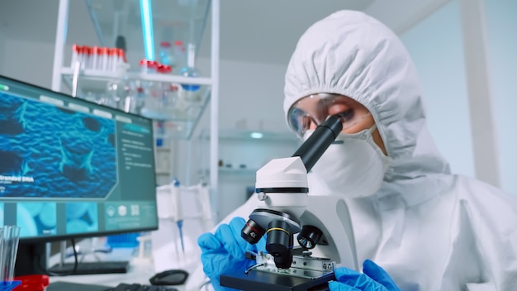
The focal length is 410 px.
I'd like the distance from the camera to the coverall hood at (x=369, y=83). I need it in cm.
About 70.7 cm

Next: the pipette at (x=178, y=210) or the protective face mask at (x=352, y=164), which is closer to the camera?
The protective face mask

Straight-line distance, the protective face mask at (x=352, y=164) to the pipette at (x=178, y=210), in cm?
About 45.8 cm

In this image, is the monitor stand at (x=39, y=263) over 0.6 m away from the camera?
Yes

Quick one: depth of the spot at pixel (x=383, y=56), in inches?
About 28.5 in

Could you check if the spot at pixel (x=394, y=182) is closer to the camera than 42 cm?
No

